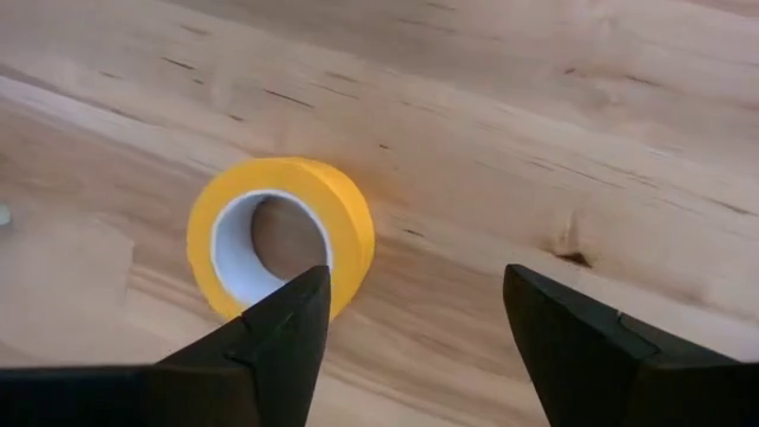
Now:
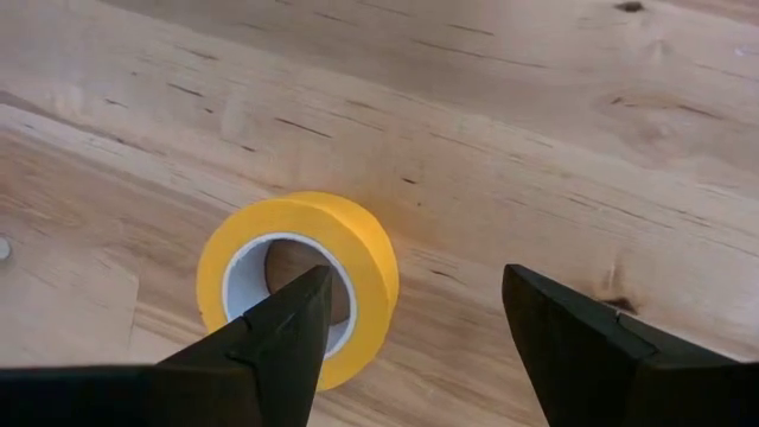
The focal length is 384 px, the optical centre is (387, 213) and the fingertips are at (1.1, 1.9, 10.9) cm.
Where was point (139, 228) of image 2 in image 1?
[134, 193]
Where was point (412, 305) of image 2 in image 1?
[384, 261]
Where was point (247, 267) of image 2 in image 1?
[234, 225]
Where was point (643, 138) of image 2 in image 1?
[594, 105]
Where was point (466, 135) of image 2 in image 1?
[437, 105]
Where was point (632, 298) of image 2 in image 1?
[587, 253]
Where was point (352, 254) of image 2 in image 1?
[331, 212]
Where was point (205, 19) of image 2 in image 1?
out of view
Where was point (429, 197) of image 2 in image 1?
[404, 162]
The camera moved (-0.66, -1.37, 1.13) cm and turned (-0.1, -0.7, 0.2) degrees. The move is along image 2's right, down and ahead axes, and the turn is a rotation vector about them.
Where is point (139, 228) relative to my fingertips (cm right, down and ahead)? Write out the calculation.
Same point in image 1: (134, 193)
Lens distortion: small
With the camera's turn undone = (134, 193) rotated by (0.1, 0.7, -0.2) degrees = (141, 193)
Parallax in y = 193 - 228 = -35 px
Pixels from centre = 193 - 213 = -20 px
Depth = (focal length · move down - pixels from centre · move ahead) / parallax = (384 · (-1.37) - (-20) · 1.13) / (-35) = (-526.08 - (-22.6)) / (-35) = -503.48 / (-35) = 14.4 cm
Right of the camera = (x - centre x) · depth / focal length = (139 - 387) · 14.4 / 384 = -9.3 cm
Down from the camera = (y - centre y) · depth / focal length = (228 - 213) · 14.4 / 384 = 0.6 cm
From the fingertips = (right, down, depth) - fingertips = (-9.3, 0.6, 14.4) - (1.1, 1.9, 10.9) = (-10.4, -1.3, 3.5) cm
Between the fingers? no
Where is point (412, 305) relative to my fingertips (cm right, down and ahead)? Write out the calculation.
Same point in image 1: (384, 261)
Lens distortion: small
With the camera's turn undone = (384, 261) rotated by (0.1, 0.7, -0.2) degrees = (389, 260)
Parallax in y = 260 - 305 = -45 px
Pixels from centre = 260 - 213 = 47 px
Depth = (focal length · move down - pixels from centre · move ahead) / parallax = (384 · (-1.37) - 47 · 1.13) / (-45) = (-526.08 - 53.11) / (-45) = -579.19 / (-45) = 12.9 cm
Right of the camera = (x - centre x) · depth / focal length = (412 - 387) · 12.9 / 384 = 0.8 cm
Down from the camera = (y - centre y) · depth / focal length = (305 - 213) · 12.9 / 384 = 3.1 cm
From the fingertips = (right, down, depth) - fingertips = (0.8, 3.1, 12.9) - (1.1, 1.9, 10.9) = (-0.3, 1.2, 2.0) cm
Between the fingers? no
